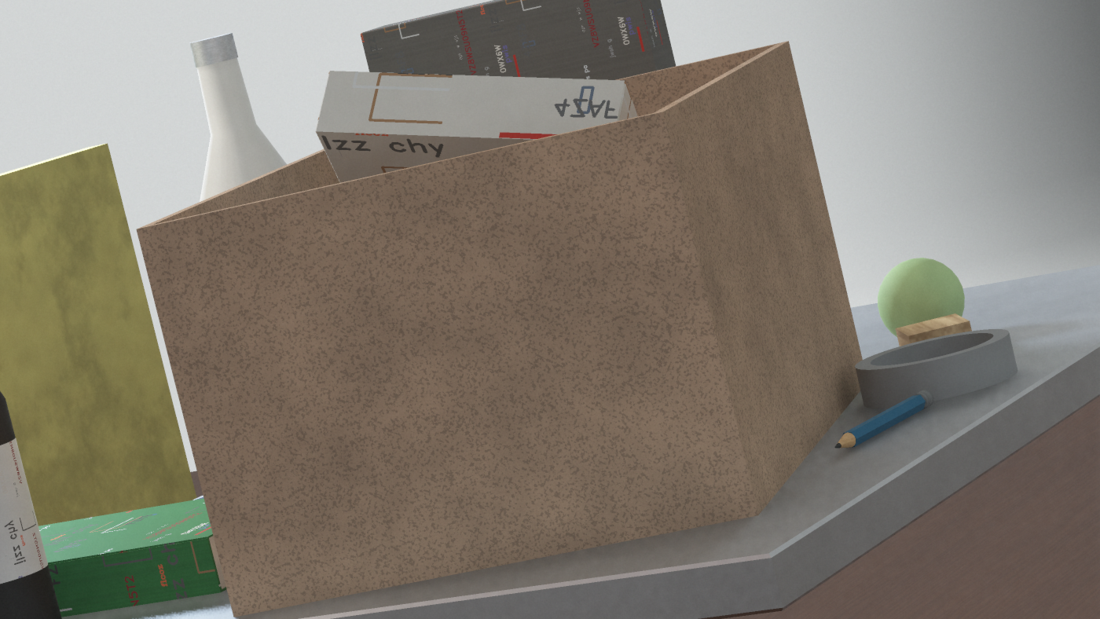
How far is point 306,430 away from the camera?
83.46 inches

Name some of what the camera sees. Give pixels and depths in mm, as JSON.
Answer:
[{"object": "pencil", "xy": [885, 419], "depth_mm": 2245}]

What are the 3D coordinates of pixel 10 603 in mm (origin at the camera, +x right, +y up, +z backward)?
(-304, -166, -2202)

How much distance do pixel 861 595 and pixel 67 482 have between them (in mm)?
2237

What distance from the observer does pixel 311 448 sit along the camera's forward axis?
212.1 cm

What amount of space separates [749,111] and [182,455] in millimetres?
997

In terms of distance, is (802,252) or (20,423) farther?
(20,423)

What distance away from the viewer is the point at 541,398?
2.087 meters

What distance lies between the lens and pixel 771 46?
2412 millimetres

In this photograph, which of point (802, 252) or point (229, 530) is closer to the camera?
point (229, 530)

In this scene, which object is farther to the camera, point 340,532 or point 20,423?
point 20,423

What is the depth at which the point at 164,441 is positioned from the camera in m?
3.127

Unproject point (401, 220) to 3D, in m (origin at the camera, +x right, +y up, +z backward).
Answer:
(-0.080, 0.048, -2.089)

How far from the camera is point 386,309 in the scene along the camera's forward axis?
2.099 m

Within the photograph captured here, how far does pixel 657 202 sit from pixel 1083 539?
3143 millimetres

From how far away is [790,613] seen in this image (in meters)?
5.084

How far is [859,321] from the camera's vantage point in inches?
108.38

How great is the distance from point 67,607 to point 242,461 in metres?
0.214
